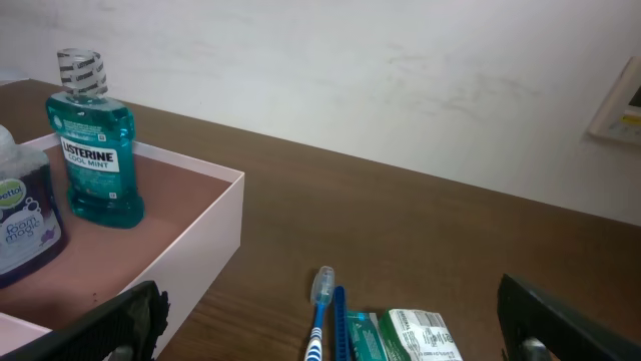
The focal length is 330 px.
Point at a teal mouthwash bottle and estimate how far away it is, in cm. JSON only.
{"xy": [90, 118], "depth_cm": 28.4}
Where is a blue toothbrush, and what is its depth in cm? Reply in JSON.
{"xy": [324, 281], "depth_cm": 31.0}
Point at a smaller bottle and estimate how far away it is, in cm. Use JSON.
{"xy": [32, 231], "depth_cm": 27.0}
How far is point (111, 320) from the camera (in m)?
0.07
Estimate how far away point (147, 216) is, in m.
0.37
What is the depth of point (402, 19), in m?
0.51
